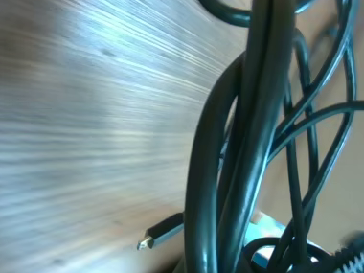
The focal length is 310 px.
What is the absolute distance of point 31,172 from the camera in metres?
0.18

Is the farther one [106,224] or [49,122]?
[106,224]

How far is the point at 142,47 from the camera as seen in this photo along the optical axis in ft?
0.64

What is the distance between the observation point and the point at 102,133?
20.5 cm

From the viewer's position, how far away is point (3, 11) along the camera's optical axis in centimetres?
12.8

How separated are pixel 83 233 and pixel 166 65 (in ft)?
0.46

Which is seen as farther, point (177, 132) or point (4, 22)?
point (177, 132)

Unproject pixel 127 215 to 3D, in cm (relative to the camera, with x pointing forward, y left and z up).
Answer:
(28.7, 4.9, -7.3)

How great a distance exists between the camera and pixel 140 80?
0.21 meters

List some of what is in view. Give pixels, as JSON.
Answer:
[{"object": "cables", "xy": [237, 168]}, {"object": "small plug", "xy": [159, 234]}]

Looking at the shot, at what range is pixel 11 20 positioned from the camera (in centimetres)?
13.2

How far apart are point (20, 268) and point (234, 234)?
193 millimetres

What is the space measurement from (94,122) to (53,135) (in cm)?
2.7

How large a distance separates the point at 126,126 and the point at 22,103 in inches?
3.03

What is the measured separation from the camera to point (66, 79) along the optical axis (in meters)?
0.17

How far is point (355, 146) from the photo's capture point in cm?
79.4

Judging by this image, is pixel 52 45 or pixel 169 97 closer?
pixel 52 45

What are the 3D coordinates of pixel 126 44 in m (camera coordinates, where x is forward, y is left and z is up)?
(0.185, 0.031, 0.053)
